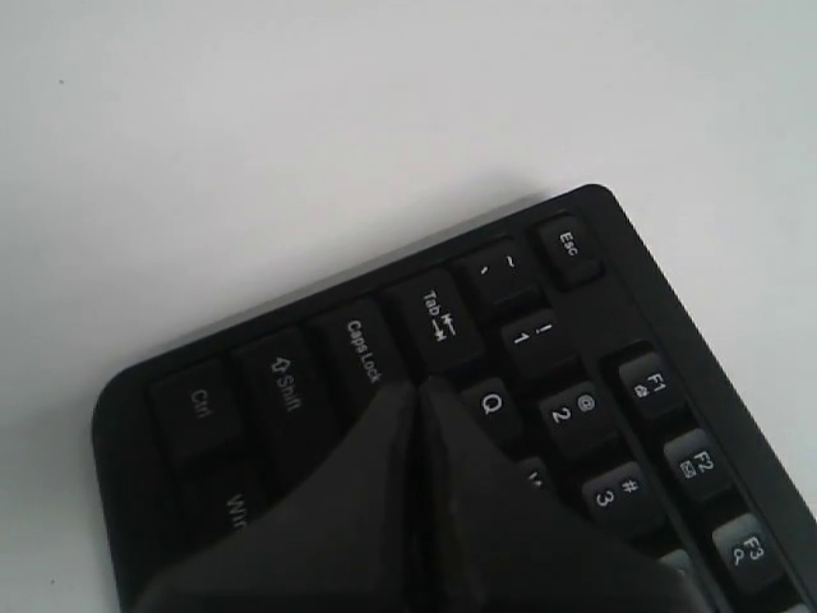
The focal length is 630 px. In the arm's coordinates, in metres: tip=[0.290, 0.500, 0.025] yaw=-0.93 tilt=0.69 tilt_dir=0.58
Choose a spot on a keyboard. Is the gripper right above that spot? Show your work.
Keyboard: at (545, 312)
Spot straight below the gripper: (402, 466)
Error right in the image ≈ 0.032 m
Error up in the image ≈ 0.035 m
Image right, in the arm's axes = (cos(yaw), sin(yaw)) = (cos(-0.93), sin(-0.93)) = (0.598, -0.802)
Image up, in the arm's axes = (-sin(yaw), cos(yaw)) = (0.802, 0.598)
Move = error right × image right + error up × image up = 0.032 × (0.598, -0.802) + 0.035 × (0.802, 0.598) = (0.047, -0.005) m
Goal = tip + move = (0.290, 0.500) + (0.047, -0.005) = (0.337, 0.495) m
Length of the move = √(0.047² + (-0.005)²) = 0.047 m
Lined up (within 0.02 m)? 0.047 ≥ 0.02, so no
